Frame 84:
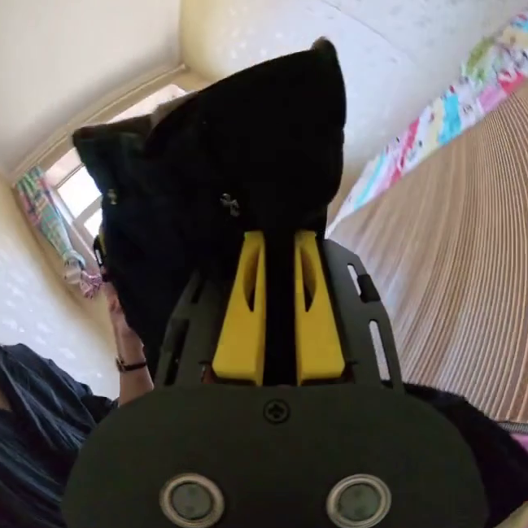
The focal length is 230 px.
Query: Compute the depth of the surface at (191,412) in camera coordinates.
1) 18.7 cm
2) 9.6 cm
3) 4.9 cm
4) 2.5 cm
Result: 3
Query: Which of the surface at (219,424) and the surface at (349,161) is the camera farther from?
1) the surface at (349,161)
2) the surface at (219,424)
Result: 1
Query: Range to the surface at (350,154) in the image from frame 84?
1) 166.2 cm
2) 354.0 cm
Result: 1
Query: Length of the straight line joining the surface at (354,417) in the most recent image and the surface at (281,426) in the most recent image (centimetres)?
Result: 1.7 cm
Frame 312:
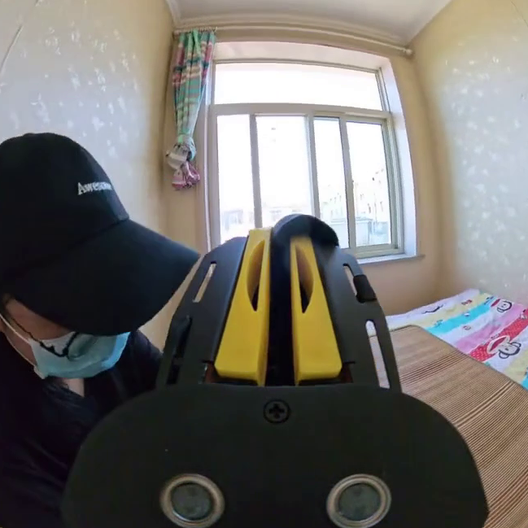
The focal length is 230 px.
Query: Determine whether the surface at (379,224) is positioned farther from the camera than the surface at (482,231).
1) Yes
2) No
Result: 1
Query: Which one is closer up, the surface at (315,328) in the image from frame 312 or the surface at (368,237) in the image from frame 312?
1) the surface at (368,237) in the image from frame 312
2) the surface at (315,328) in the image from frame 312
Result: 2
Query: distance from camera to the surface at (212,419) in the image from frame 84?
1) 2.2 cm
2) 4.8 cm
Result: 2
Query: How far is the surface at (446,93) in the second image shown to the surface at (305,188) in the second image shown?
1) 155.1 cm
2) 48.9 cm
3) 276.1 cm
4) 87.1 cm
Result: 1
